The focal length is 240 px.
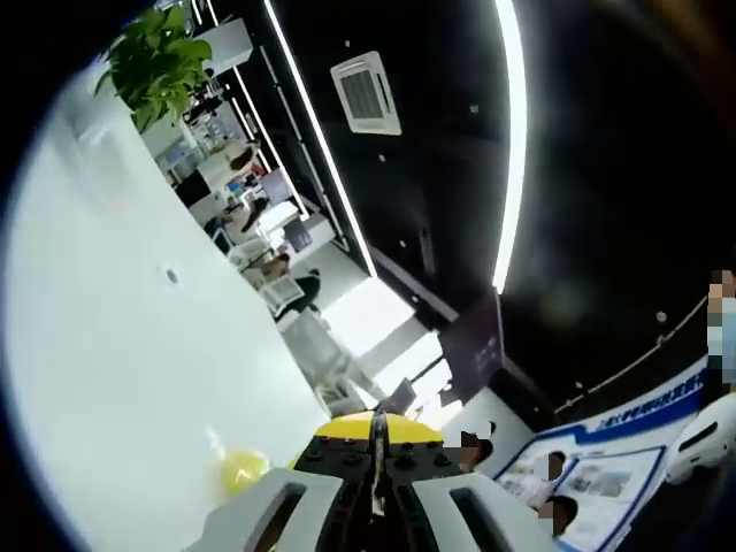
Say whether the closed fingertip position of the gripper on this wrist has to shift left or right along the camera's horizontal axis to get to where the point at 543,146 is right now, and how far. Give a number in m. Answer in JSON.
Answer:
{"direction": "right", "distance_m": 1.210}

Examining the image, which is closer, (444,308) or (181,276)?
(181,276)

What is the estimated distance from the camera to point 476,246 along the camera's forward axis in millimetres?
2638

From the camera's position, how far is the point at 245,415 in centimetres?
37.0

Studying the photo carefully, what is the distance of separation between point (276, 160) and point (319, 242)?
2.729m

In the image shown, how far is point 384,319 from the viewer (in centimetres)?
557.4

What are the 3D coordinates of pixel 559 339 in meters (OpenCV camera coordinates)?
(2.140, 0.453, 2.314)

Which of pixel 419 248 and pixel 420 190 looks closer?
pixel 420 190

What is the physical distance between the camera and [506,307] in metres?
2.880

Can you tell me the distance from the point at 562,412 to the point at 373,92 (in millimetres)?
4799

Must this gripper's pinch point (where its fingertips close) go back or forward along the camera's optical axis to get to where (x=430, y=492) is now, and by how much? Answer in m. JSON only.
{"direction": "back", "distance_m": 0.078}

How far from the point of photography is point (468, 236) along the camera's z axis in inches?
103.55

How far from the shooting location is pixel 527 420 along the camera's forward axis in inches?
144.91

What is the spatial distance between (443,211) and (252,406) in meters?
2.775

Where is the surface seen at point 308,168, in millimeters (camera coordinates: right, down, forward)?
(-1682, -3132, 4929)

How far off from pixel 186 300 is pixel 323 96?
141.87 inches

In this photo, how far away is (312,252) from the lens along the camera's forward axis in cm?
680.8

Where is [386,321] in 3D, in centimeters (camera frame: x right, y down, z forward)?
(15.0, 44.6, 553.9)

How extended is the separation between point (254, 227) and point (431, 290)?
119.83 inches

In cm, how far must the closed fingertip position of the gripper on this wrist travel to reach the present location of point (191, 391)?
33.0

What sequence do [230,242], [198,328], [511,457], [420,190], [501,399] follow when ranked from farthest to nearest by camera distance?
[501,399] > [511,457] > [420,190] > [230,242] > [198,328]

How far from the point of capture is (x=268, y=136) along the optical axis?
4.900 m

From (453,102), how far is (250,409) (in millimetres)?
2329

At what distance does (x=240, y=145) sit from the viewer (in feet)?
5.949

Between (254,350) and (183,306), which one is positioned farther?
(254,350)

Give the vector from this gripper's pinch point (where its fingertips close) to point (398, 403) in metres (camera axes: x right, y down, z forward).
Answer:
(0.083, 0.400, 0.895)

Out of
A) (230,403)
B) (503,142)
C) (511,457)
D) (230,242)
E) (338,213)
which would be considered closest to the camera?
(230,403)
